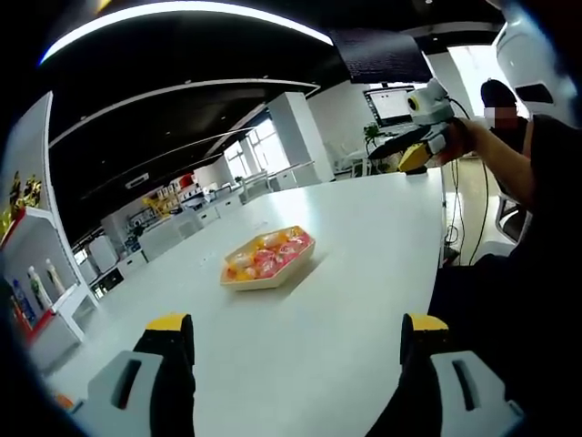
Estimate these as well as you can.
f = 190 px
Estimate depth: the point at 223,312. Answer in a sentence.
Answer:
The z-distance from the camera to the point at 223,312 is 11.3 in.
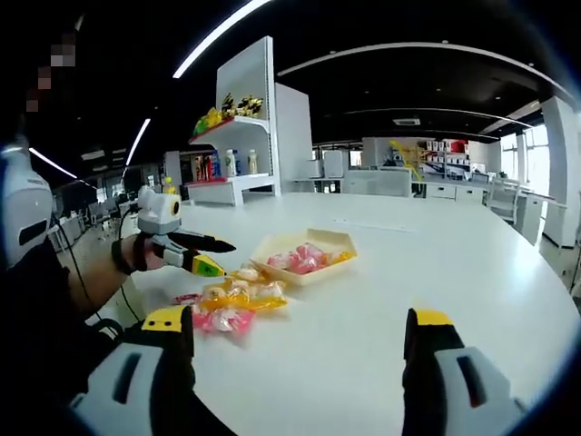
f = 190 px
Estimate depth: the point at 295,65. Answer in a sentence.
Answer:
The z-distance from the camera to the point at 295,65 is 95.9 in.
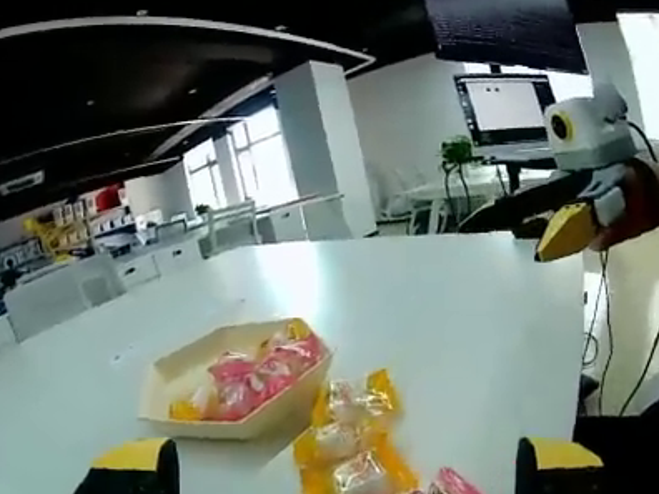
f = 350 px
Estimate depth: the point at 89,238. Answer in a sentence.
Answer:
The z-distance from the camera to the point at 89,238 is 243.3 in.
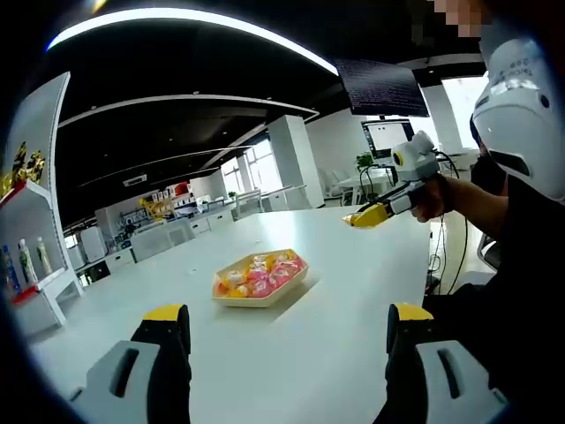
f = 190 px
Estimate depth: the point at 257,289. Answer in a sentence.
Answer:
The z-distance from the camera to the point at 257,289 is 12.3 in.
